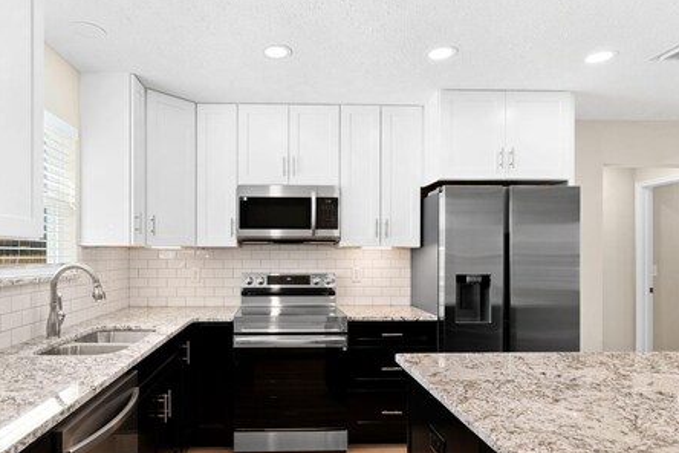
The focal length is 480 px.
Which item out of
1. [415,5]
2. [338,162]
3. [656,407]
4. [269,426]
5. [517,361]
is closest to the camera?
[656,407]

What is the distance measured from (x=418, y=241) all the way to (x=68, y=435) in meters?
2.74

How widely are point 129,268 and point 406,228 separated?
2.12 m

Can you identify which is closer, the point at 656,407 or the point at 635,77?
the point at 656,407

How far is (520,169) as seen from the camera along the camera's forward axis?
3.39 metres

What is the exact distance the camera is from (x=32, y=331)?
2.14 m

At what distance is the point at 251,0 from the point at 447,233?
1.79 meters

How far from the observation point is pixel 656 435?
3.41 ft

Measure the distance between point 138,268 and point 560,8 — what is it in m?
3.09

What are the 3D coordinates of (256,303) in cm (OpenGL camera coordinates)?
(-65, -60, -360)

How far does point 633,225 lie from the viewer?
17.8ft

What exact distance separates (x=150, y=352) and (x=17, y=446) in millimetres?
1136

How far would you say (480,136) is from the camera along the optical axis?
11.0ft

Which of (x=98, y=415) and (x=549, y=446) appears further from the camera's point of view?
(x=98, y=415)

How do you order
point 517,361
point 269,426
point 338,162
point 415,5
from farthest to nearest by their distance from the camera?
point 338,162, point 269,426, point 415,5, point 517,361

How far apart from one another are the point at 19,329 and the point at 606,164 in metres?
4.33

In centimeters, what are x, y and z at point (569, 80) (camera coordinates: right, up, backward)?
(141, 90, -321)

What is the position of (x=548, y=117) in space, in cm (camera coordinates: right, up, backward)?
(137, 72, -342)

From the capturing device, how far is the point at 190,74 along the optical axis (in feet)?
9.49

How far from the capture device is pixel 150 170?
10.1 feet

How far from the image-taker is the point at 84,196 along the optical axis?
276cm

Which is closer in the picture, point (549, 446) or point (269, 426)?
point (549, 446)

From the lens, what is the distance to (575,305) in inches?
124
